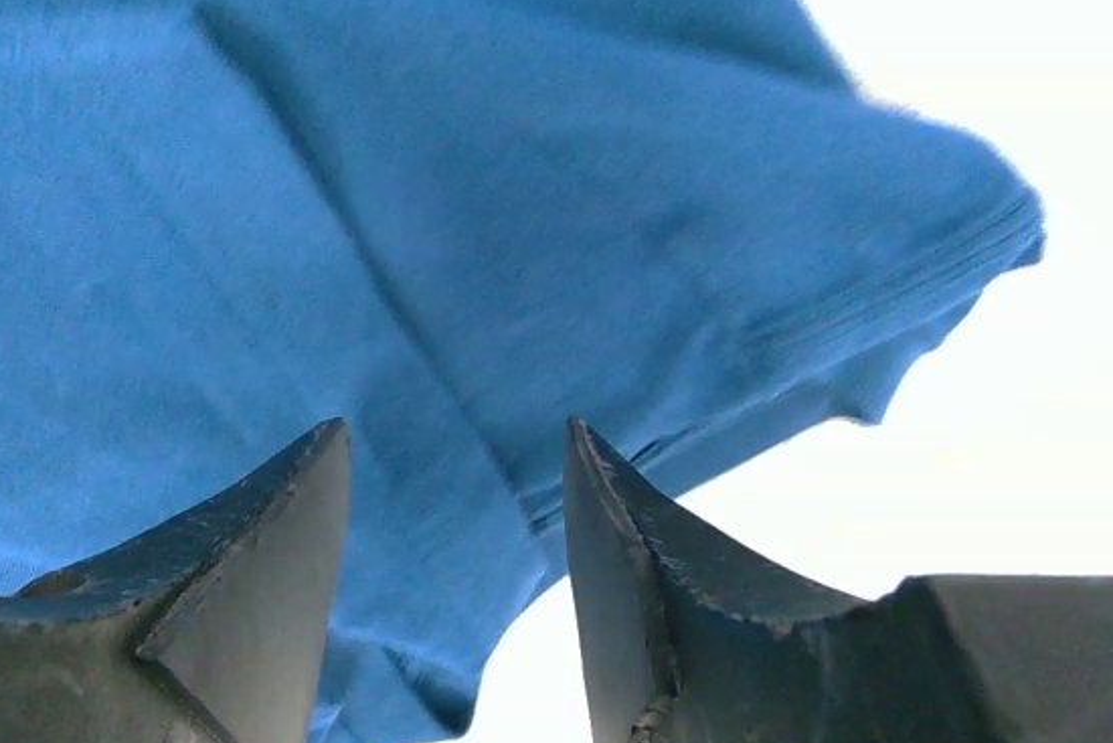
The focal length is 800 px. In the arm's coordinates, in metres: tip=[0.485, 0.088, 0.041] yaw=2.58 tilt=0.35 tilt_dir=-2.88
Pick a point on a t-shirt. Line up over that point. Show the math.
T-shirt: pixel (326, 164)
Going straight down, the gripper lands at: (435, 378)
Offset right in the picture: about -0.017 m
Offset up in the picture: about 0.050 m
Picture right, in the arm's axes = (cos(yaw), sin(yaw)) = (cos(2.58), sin(2.58)) = (-0.846, 0.533)
Picture up, in the arm's axes = (-sin(yaw), cos(yaw)) = (-0.533, -0.846)
Move = offset right * picture right + offset up * picture up = -0.017 * (-0.846, 0.533) + 0.050 * (-0.533, -0.846) = (-0.012, -0.051) m
Target = tip + move = (0.485, 0.088) + (-0.012, -0.051) = (0.473, 0.037) m
Length of the move = sqrt((-0.012)^2 + (-0.051)^2) = 0.052 m
Lined up before moving (within 0.02 m)? 0.052 >= 0.02, so no
